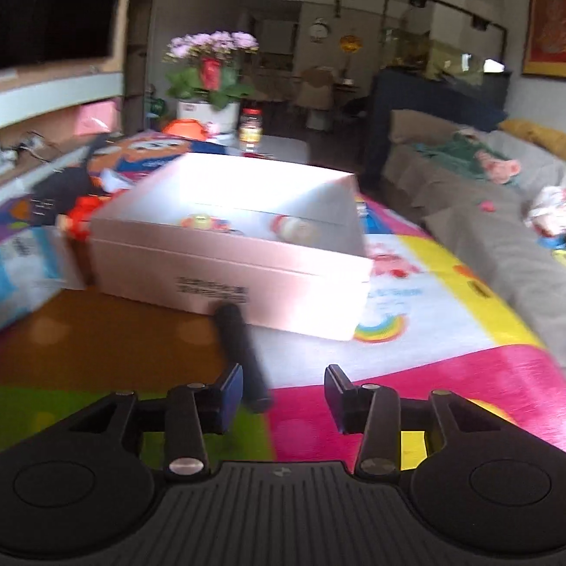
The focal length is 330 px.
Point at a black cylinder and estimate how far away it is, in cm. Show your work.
Pixel: (239, 353)
Opposite edges: (229, 362), (255, 353)
Size in the image = √((255 - 229)² + (362 - 353)²) = 28 px
True size ≈ 1.6 cm
Distance = focal length × true size / size in the image = 330 × 1.6 / 28 = 18.9 cm
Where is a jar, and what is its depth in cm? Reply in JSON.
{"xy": [252, 126], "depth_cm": 121.1}
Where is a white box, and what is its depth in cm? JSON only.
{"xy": [234, 243], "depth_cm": 19.3}
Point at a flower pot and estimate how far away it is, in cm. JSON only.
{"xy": [208, 108], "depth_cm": 110.6}
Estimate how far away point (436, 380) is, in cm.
19.8
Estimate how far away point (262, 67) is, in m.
4.563
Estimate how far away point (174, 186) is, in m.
0.319
